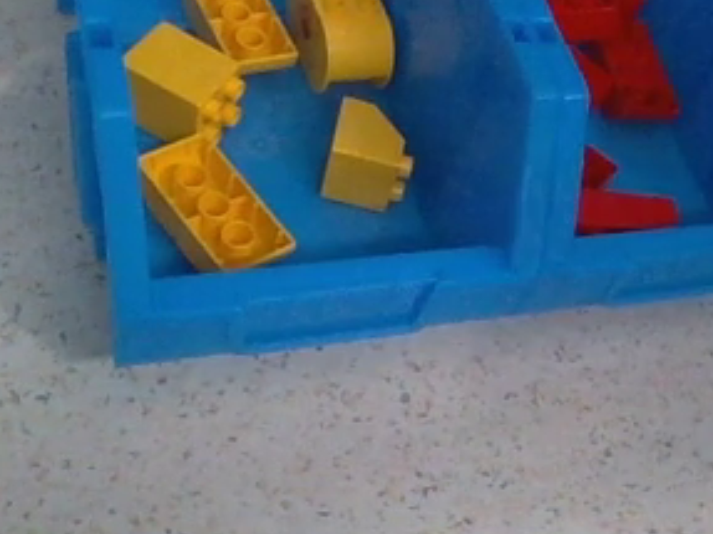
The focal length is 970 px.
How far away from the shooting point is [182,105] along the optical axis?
0.40 metres

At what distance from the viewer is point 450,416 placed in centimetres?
37.8

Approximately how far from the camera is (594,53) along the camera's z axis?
0.50m

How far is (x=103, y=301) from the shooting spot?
379 mm

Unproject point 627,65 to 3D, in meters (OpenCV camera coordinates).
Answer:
(0.139, -0.103, 0.489)

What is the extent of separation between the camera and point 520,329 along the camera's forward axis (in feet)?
1.34

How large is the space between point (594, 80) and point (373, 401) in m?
0.21

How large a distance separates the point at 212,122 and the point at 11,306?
10.9cm

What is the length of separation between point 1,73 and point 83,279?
0.11 meters

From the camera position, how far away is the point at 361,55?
1.431 ft

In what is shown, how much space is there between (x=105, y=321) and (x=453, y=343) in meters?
0.14

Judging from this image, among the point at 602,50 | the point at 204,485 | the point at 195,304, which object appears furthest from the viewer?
the point at 602,50

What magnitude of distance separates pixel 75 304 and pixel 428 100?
165mm

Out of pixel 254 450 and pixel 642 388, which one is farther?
pixel 642 388

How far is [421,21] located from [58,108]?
158 millimetres

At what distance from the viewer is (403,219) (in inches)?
16.79

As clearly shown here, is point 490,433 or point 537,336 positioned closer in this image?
point 490,433

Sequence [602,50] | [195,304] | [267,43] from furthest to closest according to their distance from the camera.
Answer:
1. [602,50]
2. [267,43]
3. [195,304]

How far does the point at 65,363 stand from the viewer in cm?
36.1

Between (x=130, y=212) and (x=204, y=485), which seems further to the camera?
(x=204, y=485)

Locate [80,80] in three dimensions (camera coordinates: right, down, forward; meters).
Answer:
(-0.083, -0.057, 0.308)

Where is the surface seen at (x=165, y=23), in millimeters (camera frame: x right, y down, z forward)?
(-79, -101, 421)

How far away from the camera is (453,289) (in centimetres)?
34.8
